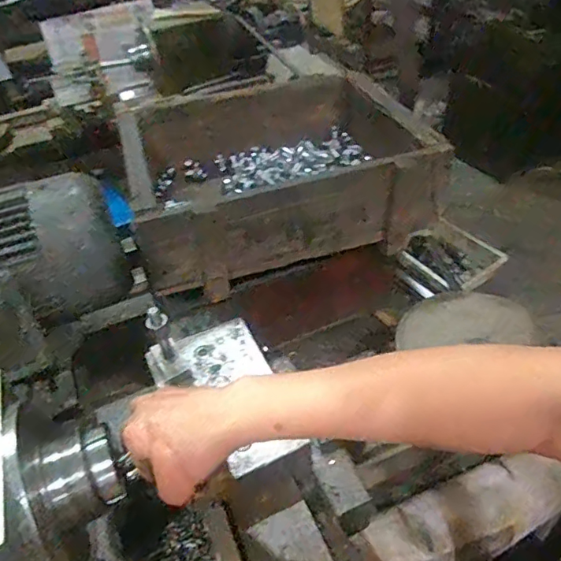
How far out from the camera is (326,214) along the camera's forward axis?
0.624 metres

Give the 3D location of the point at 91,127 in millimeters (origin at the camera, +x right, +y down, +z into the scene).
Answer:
(-448, -364, 1202)

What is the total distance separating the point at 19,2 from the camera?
239.1 cm

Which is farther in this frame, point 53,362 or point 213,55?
point 213,55

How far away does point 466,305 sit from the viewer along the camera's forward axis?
2.095 feet

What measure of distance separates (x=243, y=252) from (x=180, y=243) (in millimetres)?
79

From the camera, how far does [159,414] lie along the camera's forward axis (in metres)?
0.383

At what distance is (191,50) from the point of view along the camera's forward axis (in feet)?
3.997

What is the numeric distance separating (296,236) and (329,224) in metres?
0.044

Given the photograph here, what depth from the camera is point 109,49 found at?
2435 millimetres

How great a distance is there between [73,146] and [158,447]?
103.5cm

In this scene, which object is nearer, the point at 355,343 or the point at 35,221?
the point at 35,221

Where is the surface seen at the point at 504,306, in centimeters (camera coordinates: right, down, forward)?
(28.1, 3.3, 63.4)

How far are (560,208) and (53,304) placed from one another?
26.90 inches

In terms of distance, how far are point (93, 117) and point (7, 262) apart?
27.92 inches

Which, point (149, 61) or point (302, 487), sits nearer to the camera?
point (302, 487)

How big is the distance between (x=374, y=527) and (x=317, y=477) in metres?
0.124

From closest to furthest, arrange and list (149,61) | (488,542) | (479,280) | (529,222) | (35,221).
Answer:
(488,542) < (35,221) < (529,222) < (479,280) < (149,61)

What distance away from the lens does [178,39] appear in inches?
47.30

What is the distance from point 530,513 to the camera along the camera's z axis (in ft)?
1.906

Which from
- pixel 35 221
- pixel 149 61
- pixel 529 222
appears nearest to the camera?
pixel 35 221

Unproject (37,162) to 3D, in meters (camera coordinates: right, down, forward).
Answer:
(-0.573, -0.278, 1.193)

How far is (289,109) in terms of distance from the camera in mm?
854
